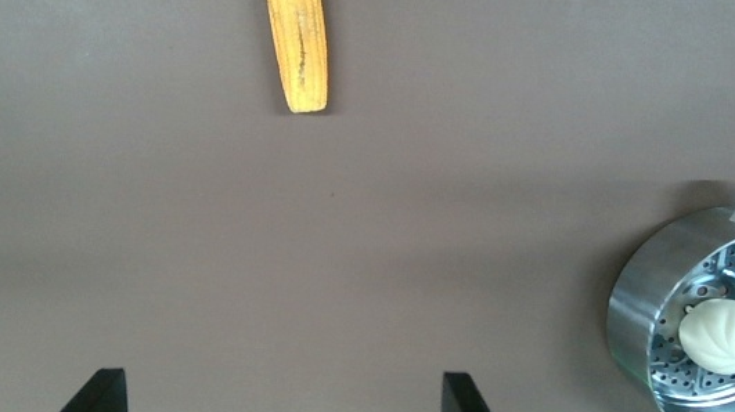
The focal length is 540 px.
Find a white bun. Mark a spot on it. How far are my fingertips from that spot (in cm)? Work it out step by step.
Where the fingertips would meet: pixel (289, 385), depth ≈ 16.4 cm
White bun: pixel (723, 333), depth ≈ 55.1 cm
Ahead = object depth - fingertip depth = 55.1 - 16.4 = 38.7 cm
Right of the fingertips ≈ 42.5 cm
Down from the fingertips ≈ 9.0 cm
Total distance = √(ahead² + right² + down²) = √(38.7² + 42.5² + 9.0²) = 58.2 cm
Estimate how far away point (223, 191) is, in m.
0.55
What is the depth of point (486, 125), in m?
0.54
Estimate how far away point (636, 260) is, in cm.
55.6
